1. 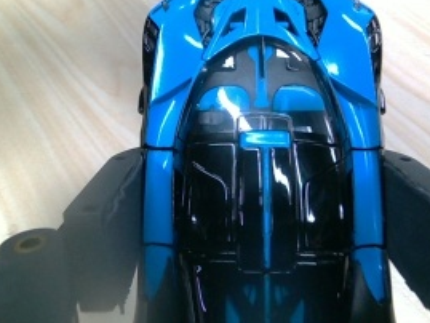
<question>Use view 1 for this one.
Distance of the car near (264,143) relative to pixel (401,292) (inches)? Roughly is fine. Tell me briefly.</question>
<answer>Approximately 5 in.</answer>
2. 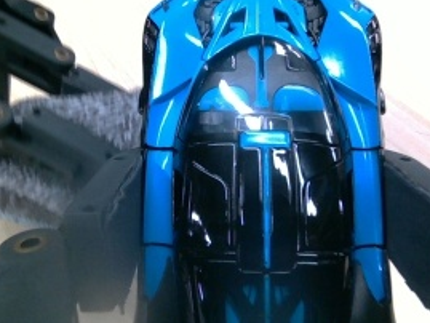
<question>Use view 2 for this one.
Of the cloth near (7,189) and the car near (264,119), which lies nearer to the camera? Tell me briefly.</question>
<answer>Pretty sure it's the car.</answer>
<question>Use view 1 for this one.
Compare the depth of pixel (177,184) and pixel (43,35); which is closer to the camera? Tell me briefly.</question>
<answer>Going with pixel (177,184).</answer>
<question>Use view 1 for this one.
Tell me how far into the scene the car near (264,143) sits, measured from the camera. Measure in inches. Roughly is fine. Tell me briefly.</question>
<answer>Around 3 in.</answer>
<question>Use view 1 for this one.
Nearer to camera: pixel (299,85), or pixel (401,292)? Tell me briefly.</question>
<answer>Pixel (299,85) sits closer.</answer>
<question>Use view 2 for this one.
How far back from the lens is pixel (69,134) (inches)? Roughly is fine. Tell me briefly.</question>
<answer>Estimated at 4 in.</answer>
